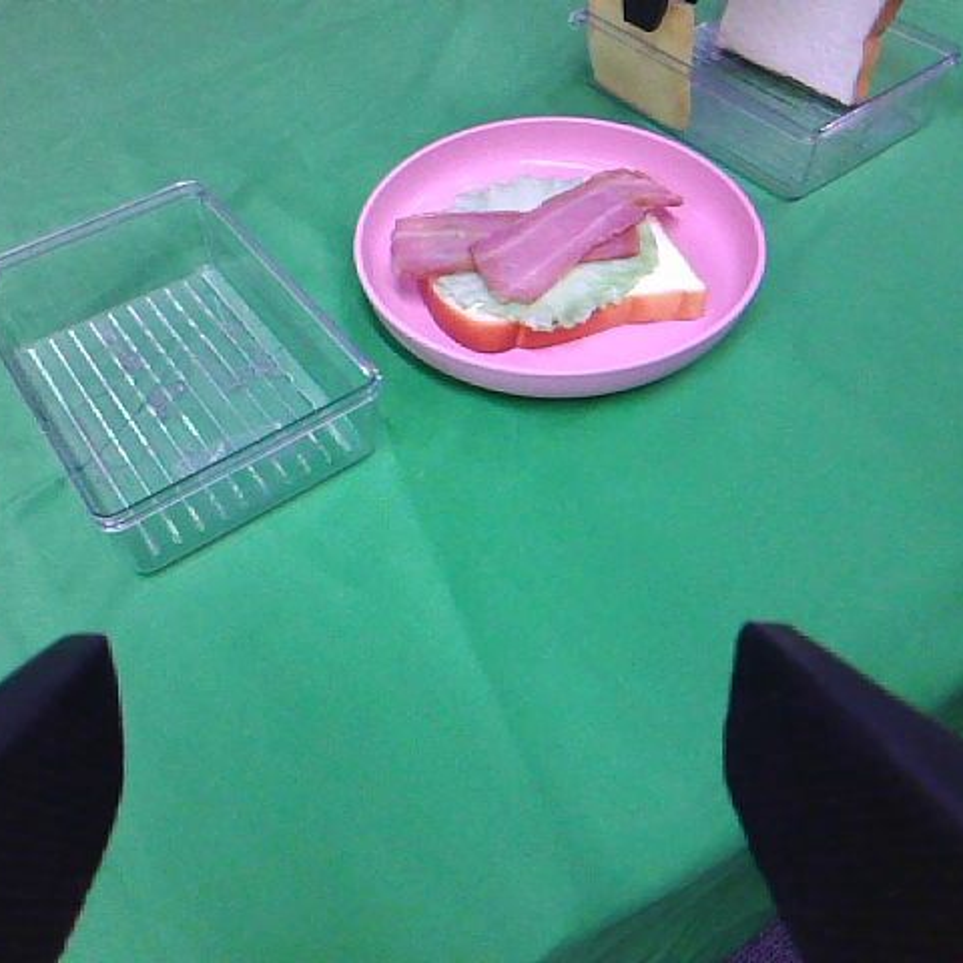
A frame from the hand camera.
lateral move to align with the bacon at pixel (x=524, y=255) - right 5.9 centimetres
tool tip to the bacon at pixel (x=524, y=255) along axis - 39.4 centimetres
